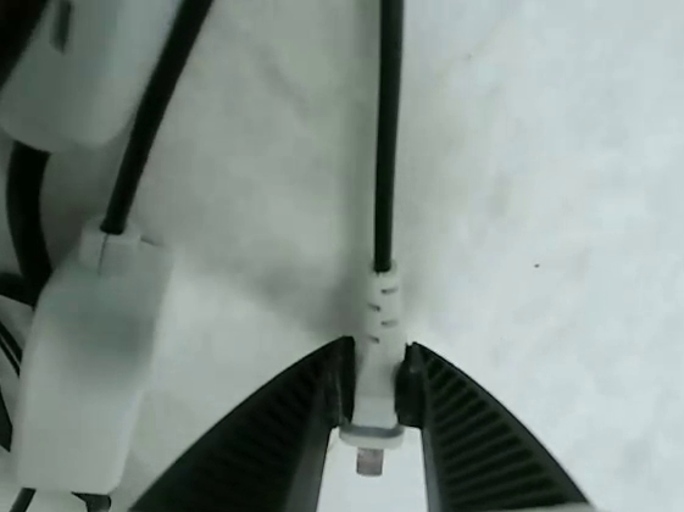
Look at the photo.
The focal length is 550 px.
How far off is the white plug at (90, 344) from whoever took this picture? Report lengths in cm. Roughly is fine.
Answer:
11
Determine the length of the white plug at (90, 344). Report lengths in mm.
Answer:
54
